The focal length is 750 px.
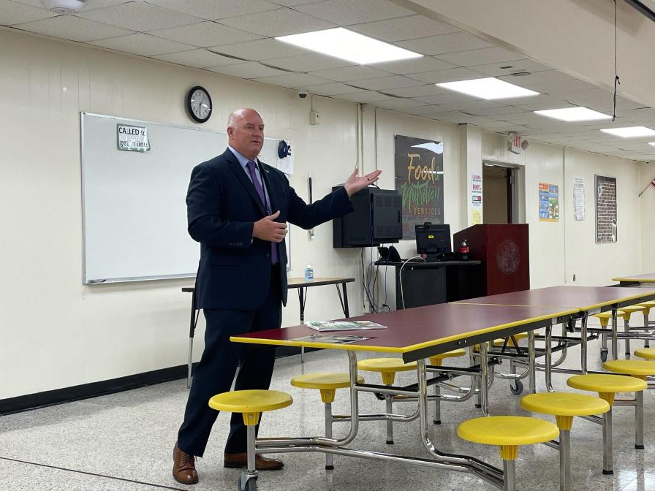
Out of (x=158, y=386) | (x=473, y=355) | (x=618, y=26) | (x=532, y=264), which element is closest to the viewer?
(x=473, y=355)

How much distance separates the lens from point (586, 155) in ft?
42.9

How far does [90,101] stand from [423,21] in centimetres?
238

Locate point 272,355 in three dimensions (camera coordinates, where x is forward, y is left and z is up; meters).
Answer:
(3.34, 0.24, -0.49)

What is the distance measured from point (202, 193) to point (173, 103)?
3004 millimetres

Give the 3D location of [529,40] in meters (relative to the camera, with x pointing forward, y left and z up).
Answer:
(5.49, -1.48, 1.50)

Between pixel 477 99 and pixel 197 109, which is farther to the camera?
pixel 477 99

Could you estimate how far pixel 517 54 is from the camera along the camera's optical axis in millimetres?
5656

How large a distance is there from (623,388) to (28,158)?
151 inches

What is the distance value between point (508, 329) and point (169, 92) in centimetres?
372

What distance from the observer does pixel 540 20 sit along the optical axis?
18.3 feet

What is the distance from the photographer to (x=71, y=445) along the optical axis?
395 cm

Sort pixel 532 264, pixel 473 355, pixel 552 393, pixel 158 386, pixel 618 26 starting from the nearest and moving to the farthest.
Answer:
pixel 552 393, pixel 473 355, pixel 158 386, pixel 618 26, pixel 532 264

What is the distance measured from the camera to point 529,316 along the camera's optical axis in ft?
11.3

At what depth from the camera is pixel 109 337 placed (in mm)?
5430

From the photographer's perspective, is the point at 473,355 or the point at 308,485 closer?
the point at 308,485

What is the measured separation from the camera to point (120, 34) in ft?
16.5

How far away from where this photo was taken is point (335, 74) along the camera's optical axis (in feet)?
20.8

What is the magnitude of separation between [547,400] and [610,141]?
954 cm

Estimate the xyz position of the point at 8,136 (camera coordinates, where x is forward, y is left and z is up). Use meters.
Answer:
(4.83, 2.04, 0.69)

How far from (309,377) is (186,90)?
3.39m

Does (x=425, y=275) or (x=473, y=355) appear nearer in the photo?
(x=473, y=355)

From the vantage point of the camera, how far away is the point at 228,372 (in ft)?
10.4
